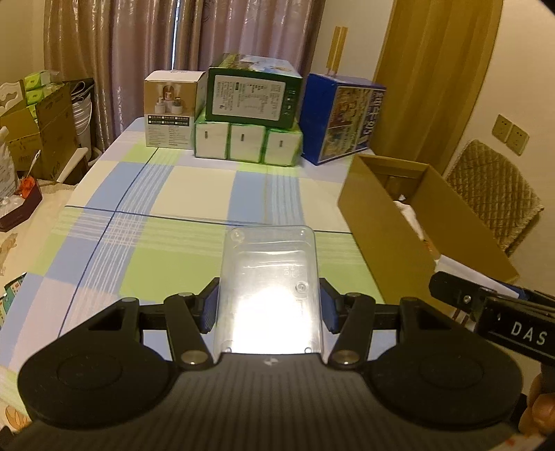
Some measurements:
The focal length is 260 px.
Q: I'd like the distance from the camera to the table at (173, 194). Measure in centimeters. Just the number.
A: 49.4
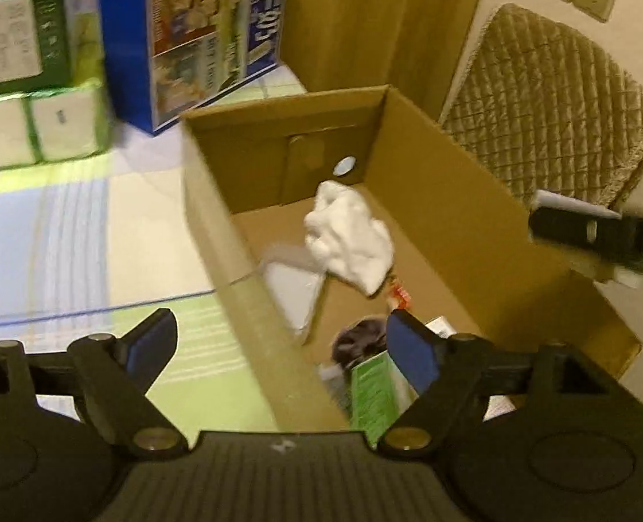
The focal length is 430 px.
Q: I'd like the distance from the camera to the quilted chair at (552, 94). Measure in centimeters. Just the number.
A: 64.6
